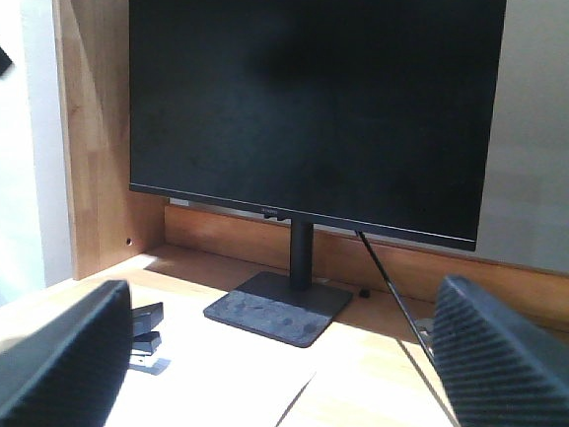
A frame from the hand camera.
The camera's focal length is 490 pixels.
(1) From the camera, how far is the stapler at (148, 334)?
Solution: approx. 0.557 metres
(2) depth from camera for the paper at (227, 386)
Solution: approx. 0.557 metres
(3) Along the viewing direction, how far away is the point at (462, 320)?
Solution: approx. 0.104 metres
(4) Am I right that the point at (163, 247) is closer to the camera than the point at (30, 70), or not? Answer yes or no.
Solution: no
